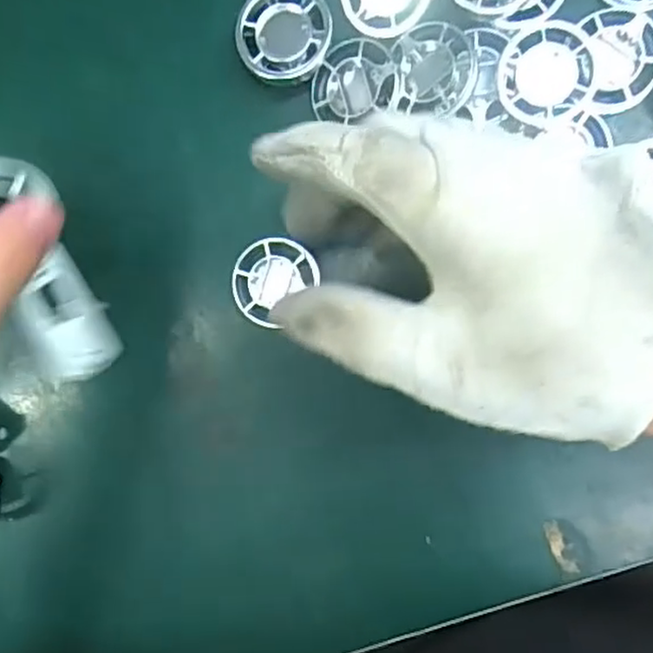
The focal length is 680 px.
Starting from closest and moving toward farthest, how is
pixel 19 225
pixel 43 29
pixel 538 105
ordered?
pixel 19 225 < pixel 538 105 < pixel 43 29

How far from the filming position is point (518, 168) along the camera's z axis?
204 millimetres

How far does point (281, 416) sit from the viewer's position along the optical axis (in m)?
0.321

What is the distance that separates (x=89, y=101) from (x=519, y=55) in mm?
192

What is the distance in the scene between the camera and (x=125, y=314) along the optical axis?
1.093 ft

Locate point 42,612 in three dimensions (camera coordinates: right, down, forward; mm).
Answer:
(-156, 157, 350)

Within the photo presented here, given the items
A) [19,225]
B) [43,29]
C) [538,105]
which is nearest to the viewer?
[19,225]

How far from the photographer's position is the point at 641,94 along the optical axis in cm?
29.6

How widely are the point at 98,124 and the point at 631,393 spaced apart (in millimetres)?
260

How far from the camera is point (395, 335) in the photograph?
0.681ft

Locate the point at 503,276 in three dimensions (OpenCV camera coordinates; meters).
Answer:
(0.048, -0.013, 0.190)

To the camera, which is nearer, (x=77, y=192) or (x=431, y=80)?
(x=431, y=80)

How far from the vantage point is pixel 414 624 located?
1.033ft

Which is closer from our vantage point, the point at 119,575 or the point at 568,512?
the point at 568,512

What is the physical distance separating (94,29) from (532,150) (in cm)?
21.9

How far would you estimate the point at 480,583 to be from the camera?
313mm

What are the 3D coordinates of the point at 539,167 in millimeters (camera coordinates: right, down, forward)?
(61, -45, 207)

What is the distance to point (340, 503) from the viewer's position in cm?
31.7

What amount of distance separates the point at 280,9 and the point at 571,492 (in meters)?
0.243

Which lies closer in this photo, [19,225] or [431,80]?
[19,225]

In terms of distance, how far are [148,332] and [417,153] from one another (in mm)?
183

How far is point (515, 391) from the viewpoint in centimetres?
20.1

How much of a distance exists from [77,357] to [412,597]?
0.621 feet
